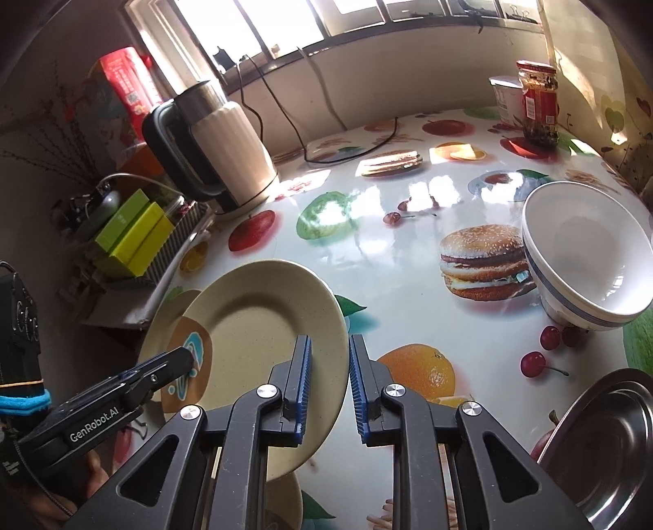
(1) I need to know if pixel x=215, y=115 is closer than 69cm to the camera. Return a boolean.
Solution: true
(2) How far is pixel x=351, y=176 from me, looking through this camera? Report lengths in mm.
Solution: Close to 338mm.
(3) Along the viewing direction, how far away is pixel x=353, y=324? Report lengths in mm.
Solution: It's 195mm away.
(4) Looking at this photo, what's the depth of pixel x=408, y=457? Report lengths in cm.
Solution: Roughly 4.9cm from the viewpoint.
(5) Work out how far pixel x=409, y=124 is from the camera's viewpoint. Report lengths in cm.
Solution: It's 40.4cm away.
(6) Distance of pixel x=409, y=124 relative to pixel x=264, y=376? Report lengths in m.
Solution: Somewhere around 0.487m.
